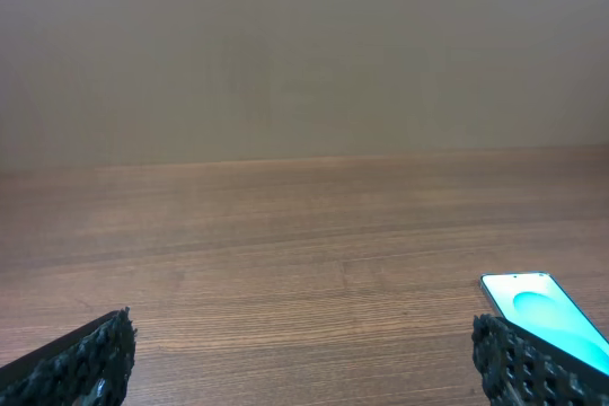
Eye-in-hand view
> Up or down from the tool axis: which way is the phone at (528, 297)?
down
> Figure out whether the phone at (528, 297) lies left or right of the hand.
right
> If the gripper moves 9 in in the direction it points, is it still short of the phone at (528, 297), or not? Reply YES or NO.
NO
